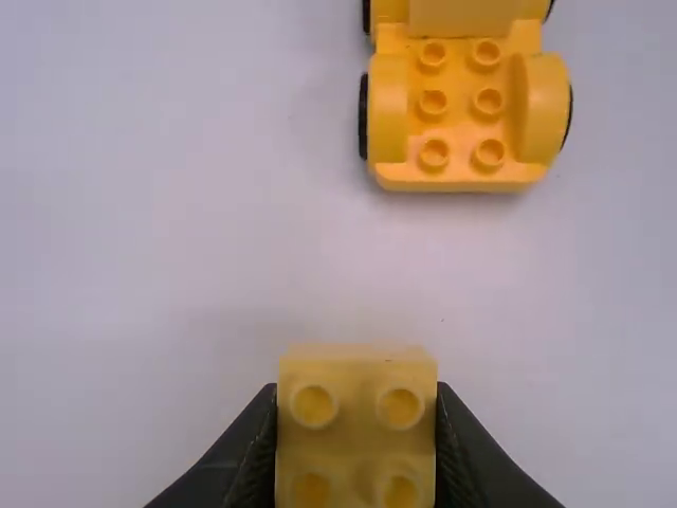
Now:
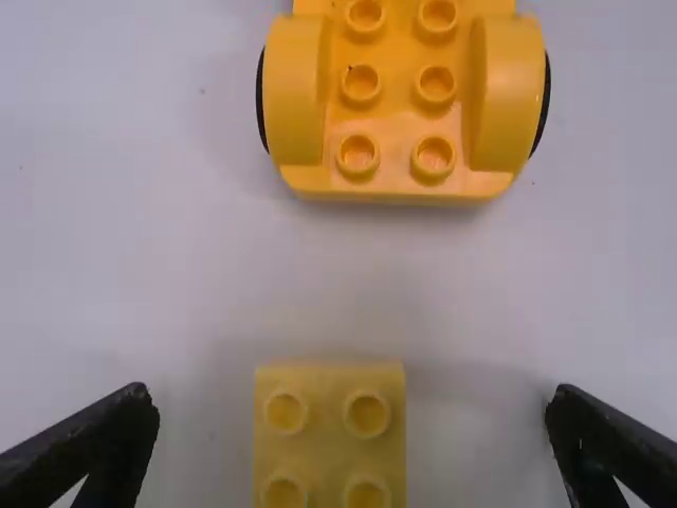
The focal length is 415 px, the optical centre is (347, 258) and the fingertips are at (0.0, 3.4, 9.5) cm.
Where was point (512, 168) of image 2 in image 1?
[547, 161]
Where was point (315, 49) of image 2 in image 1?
[405, 78]
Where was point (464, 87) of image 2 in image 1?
[509, 103]
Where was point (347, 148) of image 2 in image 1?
[426, 149]
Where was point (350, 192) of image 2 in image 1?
[428, 181]
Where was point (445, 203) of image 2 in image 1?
[497, 188]
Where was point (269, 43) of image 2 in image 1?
[371, 75]
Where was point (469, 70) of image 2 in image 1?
[511, 91]
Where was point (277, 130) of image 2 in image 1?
[376, 136]
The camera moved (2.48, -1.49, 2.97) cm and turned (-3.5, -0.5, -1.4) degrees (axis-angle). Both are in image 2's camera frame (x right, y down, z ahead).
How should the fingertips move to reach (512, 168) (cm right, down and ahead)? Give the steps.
In image 1: (547, 161)
Lens distortion: small
Without the rotation = (547, 161) rotated by (3.5, 0.5, 1.4) degrees = (557, 138)
Disparity in x = 557 - 512 = 45 px
Pixels from centre = 557 - 347 = 210 px
Depth = (focal length * move right - pixels from centre * move ahead) / disparity = (415 * 2.48 - 210 * 2.97) / 45 = (1029.2 - 623.7) / 45 = 405.5 / 45 = 9.0 cm
Right of the camera = (x - centre x) * depth / focal length = (512 - 347) * 9.0 / 415 = 3.6 cm
Down from the camera = (y - centre y) * depth / focal length = (168 - 258) * 9.0 / 415 = -2.0 cm
Offset = (right, down, depth) - fingertips = (3.6, -2.0, 9.0) - (0.0, 3.4, 9.5) = (3.6, -5.4, -0.5) cm
Between the fingers? no
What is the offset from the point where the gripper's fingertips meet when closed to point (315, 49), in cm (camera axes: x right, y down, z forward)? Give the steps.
In image 1: (405, 78)
Lens distortion: small
Without the rotation = (405, 78) rotated by (3.5, 0.5, 1.4) degrees = (415, 48)
Disparity in x = 415 - 315 = 100 px
Pixels from centre = 415 - 347 = 68 px
Depth = (focal length * move right - pixels from centre * move ahead) / disparity = (415 * 2.48 - 68 * 2.97) / 100 = (1029.2 - 201.96) / 100 = 827.24 / 100 = 8.3 cm
Right of the camera = (x - centre x) * depth / focal length = (315 - 347) * 8.3 / 415 = -0.6 cm
Down from the camera = (y - centre y) * depth / focal length = (49 - 258) * 8.3 / 415 = -4.2 cm
Offset = (right, down, depth) - fingertips = (-0.6, -4.2, 8.3) - (0.0, 3.4, 9.5) = (-0.6, -7.6, -1.2) cm
Between the fingers? no
